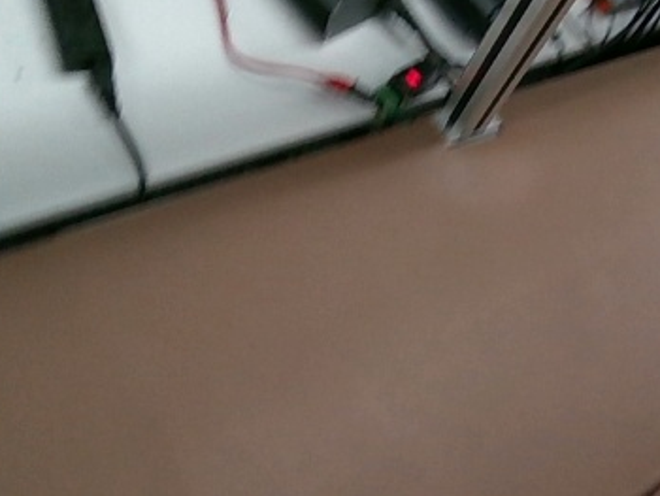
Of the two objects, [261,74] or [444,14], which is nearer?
[261,74]

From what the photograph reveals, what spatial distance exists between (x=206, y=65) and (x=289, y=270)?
222mm

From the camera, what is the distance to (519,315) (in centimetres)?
72.1

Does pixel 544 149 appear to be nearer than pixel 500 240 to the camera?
No

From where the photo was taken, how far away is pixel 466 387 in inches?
26.53

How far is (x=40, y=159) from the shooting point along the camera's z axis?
666 millimetres

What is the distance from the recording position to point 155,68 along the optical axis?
735mm

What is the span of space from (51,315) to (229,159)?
211 millimetres

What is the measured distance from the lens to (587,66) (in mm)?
898

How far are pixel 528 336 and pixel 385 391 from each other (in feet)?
0.541

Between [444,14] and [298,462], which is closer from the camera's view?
[298,462]

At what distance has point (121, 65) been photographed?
0.728 meters

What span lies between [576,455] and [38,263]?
1.673ft

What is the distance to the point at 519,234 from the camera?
76.4cm

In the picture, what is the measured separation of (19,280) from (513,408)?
1.462 ft

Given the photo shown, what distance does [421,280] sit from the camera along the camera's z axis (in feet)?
2.341

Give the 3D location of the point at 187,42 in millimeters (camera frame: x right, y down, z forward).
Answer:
(-134, -197, 756)

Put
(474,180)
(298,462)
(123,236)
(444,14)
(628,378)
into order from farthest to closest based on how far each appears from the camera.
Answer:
(444,14)
(474,180)
(628,378)
(123,236)
(298,462)

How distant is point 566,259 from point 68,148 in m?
0.494

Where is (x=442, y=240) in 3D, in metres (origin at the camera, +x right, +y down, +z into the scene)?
(0.115, -0.007, 0.739)

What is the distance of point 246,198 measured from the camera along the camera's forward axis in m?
0.710

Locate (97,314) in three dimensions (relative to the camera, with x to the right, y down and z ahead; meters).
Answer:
(-0.190, 0.056, 0.632)

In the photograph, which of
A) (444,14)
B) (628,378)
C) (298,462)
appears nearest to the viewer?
(298,462)
